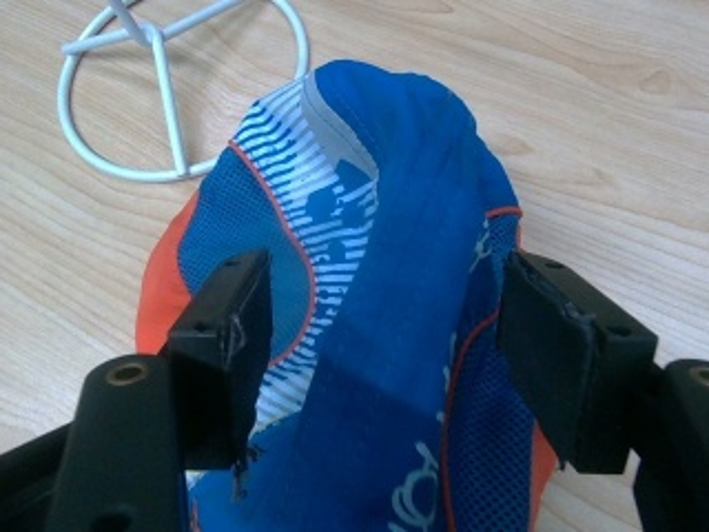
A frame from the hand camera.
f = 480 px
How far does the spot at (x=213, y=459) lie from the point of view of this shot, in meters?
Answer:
About 0.076 m from the camera.
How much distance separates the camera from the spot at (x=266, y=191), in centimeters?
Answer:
17.0 cm from the camera.
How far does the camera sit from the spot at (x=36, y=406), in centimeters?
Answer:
Around 20.0 cm.
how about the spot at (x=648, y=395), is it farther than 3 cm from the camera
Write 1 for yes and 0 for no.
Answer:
1
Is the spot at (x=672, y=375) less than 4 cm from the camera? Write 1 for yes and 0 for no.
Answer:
0
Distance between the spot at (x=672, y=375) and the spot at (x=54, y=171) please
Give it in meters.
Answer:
Somewhere around 0.271 m.
